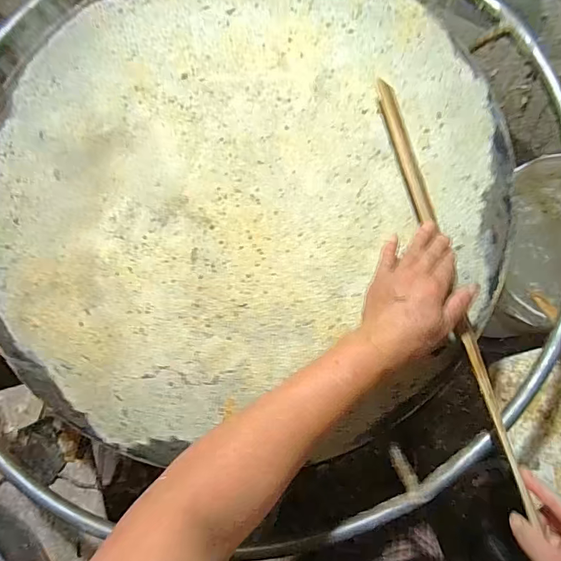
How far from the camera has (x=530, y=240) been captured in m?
0.689

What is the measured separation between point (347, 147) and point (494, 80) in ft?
1.665

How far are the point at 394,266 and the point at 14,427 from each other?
2.142ft

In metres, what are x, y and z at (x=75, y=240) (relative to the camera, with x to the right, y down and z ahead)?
(-0.235, -0.042, 0.527)

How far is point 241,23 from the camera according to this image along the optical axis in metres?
0.570

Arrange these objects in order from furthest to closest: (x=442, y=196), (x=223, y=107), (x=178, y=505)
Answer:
(x=223, y=107), (x=442, y=196), (x=178, y=505)

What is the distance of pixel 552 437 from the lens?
1.835 ft

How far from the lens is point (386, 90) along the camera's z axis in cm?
50.4

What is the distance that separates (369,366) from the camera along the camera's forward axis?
0.344 metres

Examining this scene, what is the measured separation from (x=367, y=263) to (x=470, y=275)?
0.119 meters

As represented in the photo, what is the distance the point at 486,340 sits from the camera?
2.941ft

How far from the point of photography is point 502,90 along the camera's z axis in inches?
32.21

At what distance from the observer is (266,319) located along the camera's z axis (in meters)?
0.465

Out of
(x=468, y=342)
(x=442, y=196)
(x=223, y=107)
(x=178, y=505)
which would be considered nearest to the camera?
(x=178, y=505)

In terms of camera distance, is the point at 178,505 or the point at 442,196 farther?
the point at 442,196

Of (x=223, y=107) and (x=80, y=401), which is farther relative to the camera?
(x=223, y=107)

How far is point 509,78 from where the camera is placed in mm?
802

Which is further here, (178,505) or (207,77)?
(207,77)

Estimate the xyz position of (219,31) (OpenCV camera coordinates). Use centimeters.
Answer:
(-7.0, -30.4, 57.2)

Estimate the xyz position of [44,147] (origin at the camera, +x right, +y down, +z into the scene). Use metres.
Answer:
(-0.278, -0.154, 0.562)

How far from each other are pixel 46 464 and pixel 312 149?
24.30 inches

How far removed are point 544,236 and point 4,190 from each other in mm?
807

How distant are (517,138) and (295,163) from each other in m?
0.630
